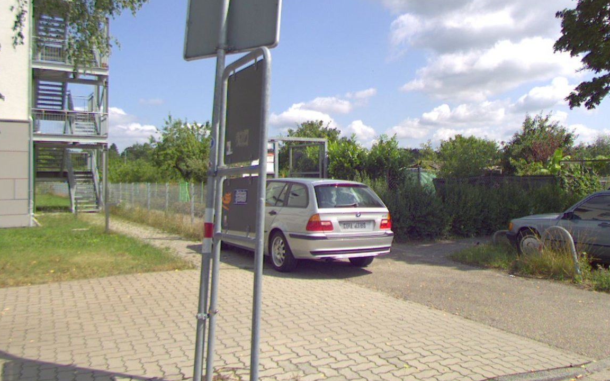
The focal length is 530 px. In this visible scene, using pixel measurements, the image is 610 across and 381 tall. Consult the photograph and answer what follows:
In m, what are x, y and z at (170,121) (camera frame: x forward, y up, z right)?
(35.90, 4.49, -9.10)

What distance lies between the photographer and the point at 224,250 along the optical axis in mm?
10103

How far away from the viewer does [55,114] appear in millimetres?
26413

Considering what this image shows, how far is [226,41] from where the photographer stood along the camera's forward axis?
3.76 meters

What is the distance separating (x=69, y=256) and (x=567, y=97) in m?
12.9

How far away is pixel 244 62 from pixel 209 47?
2.16ft

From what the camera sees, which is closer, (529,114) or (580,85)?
(580,85)

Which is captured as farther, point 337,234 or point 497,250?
point 497,250

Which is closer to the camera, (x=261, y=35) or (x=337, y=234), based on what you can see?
(x=261, y=35)

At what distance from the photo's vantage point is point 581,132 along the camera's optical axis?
101 ft

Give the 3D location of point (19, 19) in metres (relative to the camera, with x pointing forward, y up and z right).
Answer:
(7.58, 2.37, -4.08)

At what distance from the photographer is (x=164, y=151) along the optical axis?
3421 centimetres

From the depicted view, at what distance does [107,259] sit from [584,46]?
38.3 feet

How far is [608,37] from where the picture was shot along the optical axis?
1200cm

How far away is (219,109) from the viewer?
12.2 feet

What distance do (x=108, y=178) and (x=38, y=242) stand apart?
3546 cm

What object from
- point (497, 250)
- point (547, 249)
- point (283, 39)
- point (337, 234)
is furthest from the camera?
point (497, 250)

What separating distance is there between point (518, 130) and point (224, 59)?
2991 centimetres

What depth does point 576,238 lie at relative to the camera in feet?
25.7

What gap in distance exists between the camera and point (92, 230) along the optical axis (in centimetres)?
1376

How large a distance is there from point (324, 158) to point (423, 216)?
9.56 ft

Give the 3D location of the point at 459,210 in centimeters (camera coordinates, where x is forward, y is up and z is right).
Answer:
(1271, -47, 377)

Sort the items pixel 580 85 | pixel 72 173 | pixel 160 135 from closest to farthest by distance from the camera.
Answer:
pixel 580 85
pixel 72 173
pixel 160 135
